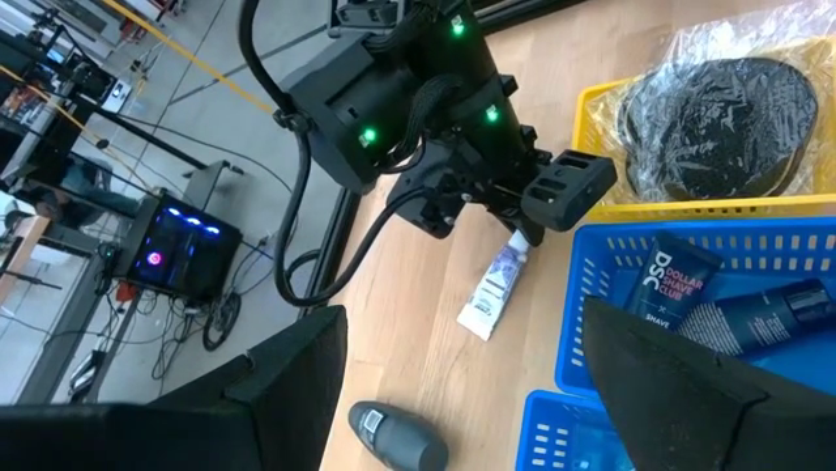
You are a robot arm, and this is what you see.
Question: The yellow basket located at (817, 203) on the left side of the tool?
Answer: nope

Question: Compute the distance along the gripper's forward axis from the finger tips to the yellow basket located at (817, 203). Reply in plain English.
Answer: It's 11.9 centimetres.

